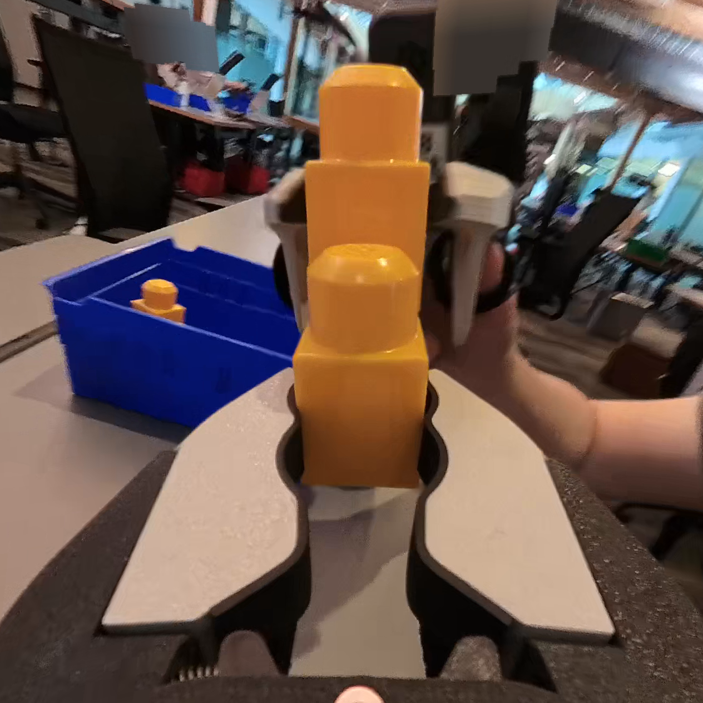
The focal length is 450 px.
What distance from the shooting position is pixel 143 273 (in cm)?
48.8

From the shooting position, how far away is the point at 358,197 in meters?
0.109

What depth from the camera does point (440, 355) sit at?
267 mm

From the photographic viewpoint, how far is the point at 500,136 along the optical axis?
0.222 metres

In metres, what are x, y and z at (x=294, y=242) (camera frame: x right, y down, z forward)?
(-0.019, -0.036, 0.160)

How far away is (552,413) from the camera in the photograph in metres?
0.368

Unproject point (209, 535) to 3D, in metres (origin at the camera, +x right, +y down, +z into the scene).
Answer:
(-0.024, 0.031, 0.073)

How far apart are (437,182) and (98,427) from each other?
1.148 ft

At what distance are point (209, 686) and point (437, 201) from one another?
117mm

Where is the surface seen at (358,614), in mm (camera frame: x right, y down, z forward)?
(5, 173, 275)

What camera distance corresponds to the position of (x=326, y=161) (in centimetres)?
10.8

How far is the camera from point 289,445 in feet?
0.318

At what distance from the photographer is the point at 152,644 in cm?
5.6

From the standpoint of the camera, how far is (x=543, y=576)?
65 mm
